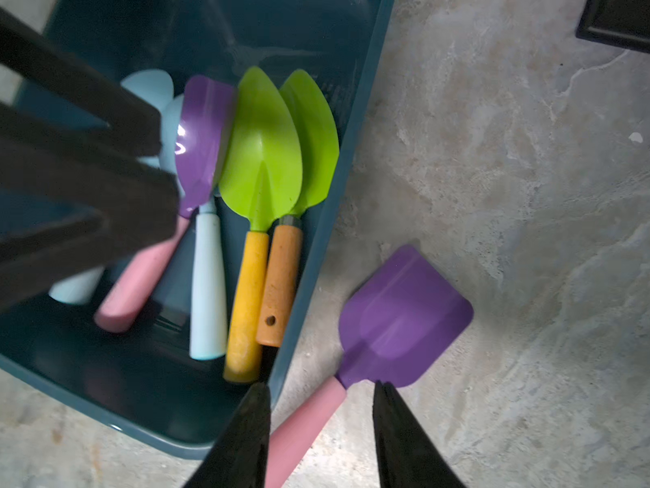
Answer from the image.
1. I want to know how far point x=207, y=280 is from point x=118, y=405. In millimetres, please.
My estimate is 82 millimetres.
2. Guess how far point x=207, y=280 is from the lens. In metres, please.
About 0.197 metres.
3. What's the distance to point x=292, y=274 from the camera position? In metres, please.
Its depth is about 0.191 metres.
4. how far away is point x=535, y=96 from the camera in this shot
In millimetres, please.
I'd estimate 218 millimetres.
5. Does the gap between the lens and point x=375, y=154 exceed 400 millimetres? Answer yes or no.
no
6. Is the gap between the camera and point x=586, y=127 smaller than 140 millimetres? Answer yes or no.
no
